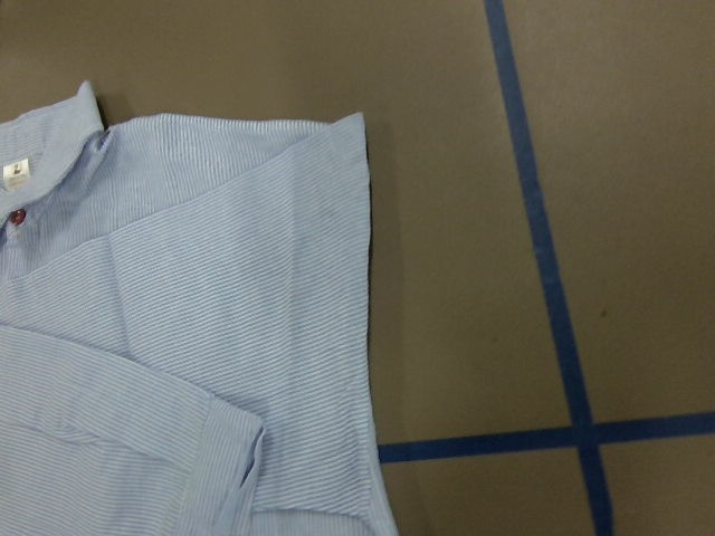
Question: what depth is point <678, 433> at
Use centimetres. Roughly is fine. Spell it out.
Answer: twenty-four centimetres

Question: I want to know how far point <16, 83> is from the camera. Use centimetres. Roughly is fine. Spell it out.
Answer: forty-one centimetres

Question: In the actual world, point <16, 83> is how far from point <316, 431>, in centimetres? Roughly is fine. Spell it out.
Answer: thirty-six centimetres

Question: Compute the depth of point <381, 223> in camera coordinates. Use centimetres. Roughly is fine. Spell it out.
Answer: thirty centimetres

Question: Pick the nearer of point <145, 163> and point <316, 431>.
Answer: point <316, 431>

